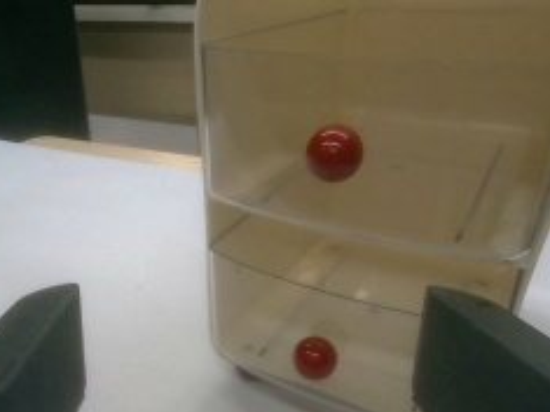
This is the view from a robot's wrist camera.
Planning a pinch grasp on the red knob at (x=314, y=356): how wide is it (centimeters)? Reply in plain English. A grasp on the red knob at (x=314, y=356) requires a jaw opening of about 1.6 cm.
